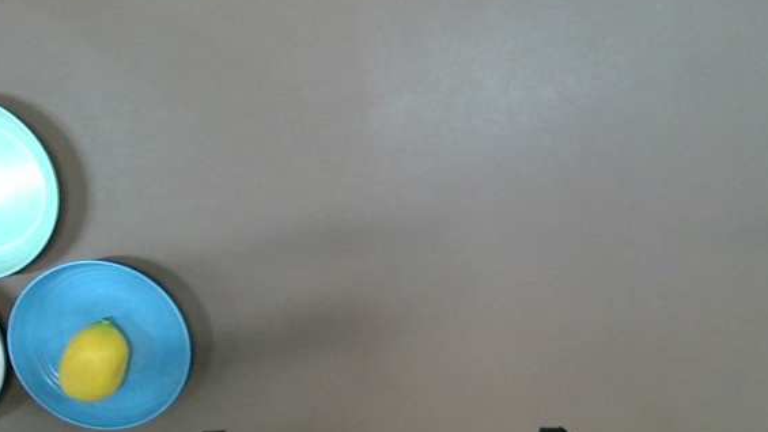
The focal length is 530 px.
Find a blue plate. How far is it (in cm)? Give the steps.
Location: (80, 294)
Opposite edges: (35, 280), (164, 409)
Span in pixels = √((164 − 35)² + (409 − 280)²) = 182 px
Physical span ≈ 19.8 cm
Depth = focal length × physical span / span in pixels = 530 × 19.8 / 182 = 57.7 cm
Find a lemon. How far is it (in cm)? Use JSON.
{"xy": [93, 366], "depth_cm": 53.8}
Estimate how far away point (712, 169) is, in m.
0.58
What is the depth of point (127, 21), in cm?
54.1
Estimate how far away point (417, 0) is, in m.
0.54
